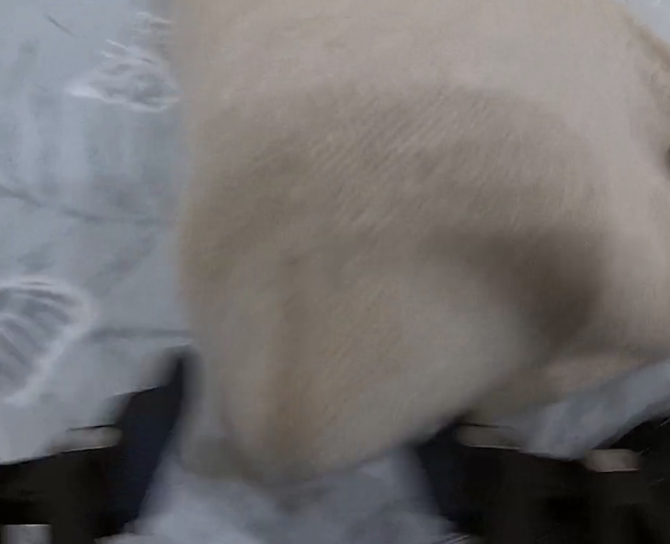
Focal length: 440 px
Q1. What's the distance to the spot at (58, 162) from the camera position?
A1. roughly 16.7 centimetres

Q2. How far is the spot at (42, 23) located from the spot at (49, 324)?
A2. roughly 19.8 centimetres

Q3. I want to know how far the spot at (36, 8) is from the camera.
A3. roughly 20.0 centimetres

